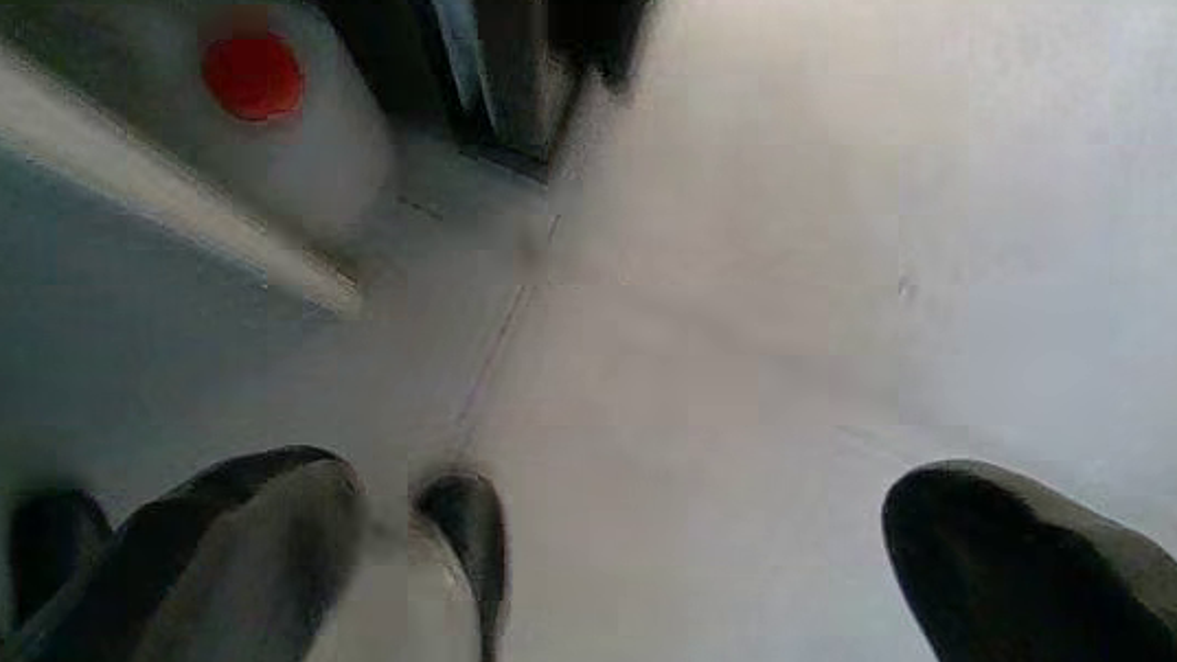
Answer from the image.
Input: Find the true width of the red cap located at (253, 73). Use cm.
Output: Roughly 4.0 cm.
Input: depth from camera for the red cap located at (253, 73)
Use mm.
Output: 388 mm.
